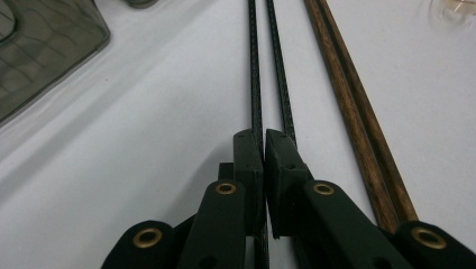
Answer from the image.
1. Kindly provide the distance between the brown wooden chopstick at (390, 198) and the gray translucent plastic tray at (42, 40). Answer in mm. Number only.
173
